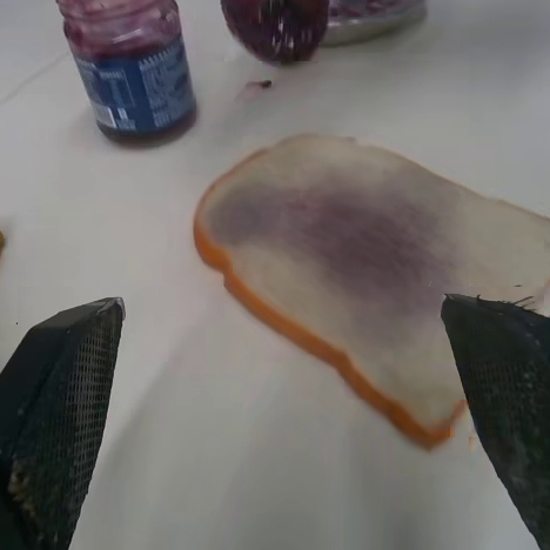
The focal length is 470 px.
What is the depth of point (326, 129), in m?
0.25
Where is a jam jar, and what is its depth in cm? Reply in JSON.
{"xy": [121, 29], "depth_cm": 20.4}
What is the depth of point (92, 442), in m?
0.08
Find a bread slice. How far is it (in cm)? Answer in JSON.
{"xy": [333, 235], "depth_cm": 18.5}
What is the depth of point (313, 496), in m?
0.14
